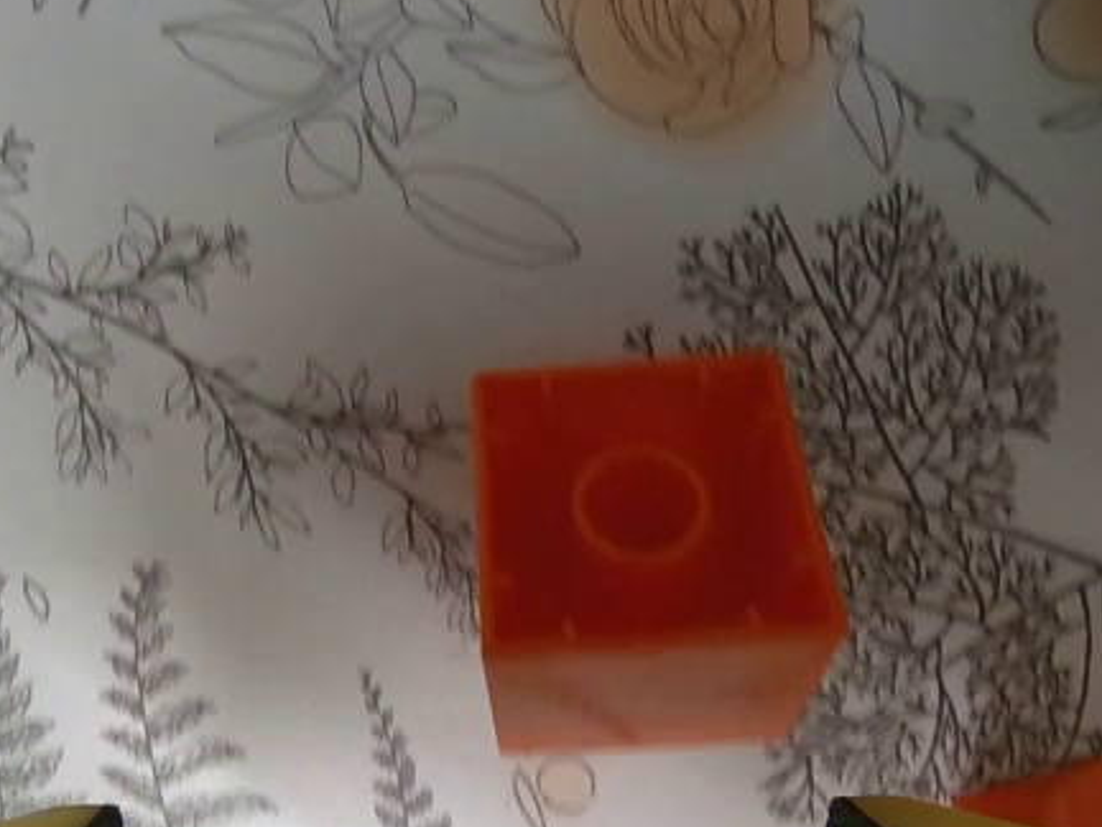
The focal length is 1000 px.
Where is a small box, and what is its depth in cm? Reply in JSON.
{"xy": [659, 585], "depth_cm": 9.0}
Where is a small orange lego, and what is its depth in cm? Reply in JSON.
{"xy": [1075, 802], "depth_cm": 11.6}
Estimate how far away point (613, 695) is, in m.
0.09
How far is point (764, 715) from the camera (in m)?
0.10
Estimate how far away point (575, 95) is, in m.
0.11
